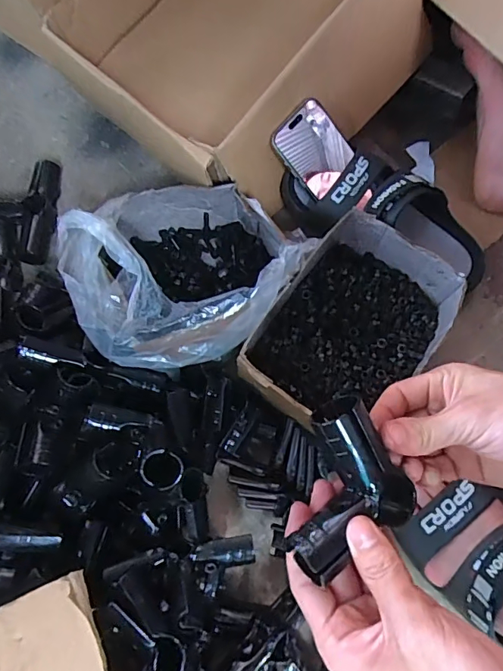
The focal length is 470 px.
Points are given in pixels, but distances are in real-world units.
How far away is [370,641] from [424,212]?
444mm

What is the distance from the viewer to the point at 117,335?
0.394 meters

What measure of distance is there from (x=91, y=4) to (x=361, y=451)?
630 millimetres

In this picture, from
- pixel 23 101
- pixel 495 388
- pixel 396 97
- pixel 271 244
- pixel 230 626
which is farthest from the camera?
pixel 23 101

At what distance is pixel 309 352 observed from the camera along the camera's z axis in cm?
47.7

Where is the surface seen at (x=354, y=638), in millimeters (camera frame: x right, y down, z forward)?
(56, 165, 254)

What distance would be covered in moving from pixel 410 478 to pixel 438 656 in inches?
3.69

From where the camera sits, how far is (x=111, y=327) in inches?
15.55

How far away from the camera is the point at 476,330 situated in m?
0.549

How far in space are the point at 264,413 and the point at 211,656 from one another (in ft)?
0.699

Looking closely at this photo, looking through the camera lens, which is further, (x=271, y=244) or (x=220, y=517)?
(x=271, y=244)

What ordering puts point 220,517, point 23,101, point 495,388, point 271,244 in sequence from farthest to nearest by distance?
point 23,101
point 271,244
point 220,517
point 495,388

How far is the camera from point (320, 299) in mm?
496

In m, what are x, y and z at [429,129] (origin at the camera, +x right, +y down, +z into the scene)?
(0.230, -0.267, 0.604)

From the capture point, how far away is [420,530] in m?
0.429

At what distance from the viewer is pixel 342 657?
0.820 feet

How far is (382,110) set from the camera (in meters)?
0.586

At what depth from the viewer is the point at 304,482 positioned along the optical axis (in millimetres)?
453

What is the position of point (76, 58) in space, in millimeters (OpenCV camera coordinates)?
(-189, -300, 504)

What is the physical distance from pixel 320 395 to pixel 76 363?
23.2cm

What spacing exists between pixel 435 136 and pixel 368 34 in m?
0.167

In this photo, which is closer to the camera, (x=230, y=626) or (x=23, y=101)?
(x=230, y=626)
